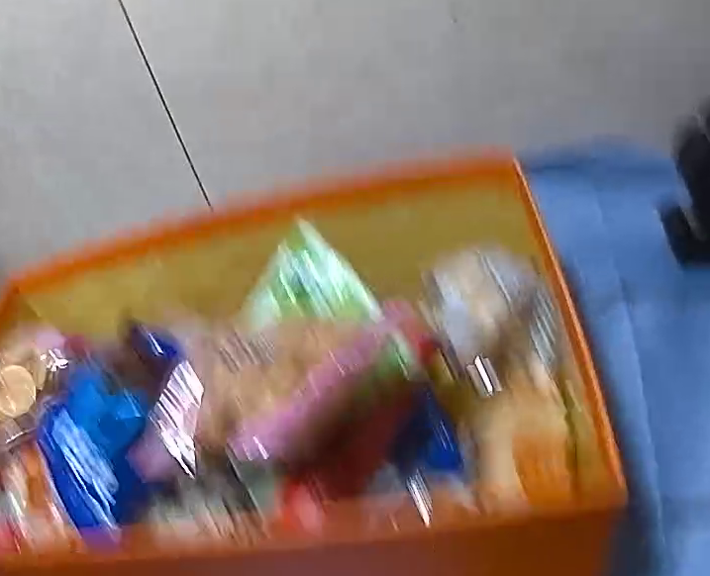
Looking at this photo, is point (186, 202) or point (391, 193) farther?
point (186, 202)

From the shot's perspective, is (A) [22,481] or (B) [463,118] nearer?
(A) [22,481]

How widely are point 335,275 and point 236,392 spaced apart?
6.7cm

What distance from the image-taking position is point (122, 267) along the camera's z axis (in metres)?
0.370

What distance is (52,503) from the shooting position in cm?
24.8

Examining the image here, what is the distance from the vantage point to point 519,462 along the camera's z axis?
0.235 meters

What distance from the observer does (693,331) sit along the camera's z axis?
1.137 feet

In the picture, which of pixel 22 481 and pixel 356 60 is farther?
pixel 356 60

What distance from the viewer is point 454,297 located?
27.4 centimetres

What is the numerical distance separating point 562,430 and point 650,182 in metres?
0.284

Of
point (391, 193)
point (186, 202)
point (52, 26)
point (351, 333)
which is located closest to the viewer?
point (351, 333)

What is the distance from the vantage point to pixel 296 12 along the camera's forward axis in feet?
1.370

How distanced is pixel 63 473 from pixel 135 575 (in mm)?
63

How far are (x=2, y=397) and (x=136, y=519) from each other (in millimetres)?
102

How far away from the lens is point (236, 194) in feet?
1.728

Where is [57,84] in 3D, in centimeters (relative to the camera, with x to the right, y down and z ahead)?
(-25.1, -19.1, 46.7)

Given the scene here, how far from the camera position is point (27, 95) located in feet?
1.554

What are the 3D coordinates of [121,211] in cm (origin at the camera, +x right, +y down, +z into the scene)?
(-21.8, -8.2, 55.0)

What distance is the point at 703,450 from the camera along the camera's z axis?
0.915 feet

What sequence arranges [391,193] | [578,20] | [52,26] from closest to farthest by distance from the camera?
[391,193], [578,20], [52,26]

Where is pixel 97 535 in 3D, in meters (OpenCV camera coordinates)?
(-0.110, 0.098, 0.225)

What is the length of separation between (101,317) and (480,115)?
310 millimetres

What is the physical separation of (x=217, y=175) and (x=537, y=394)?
1.171 feet
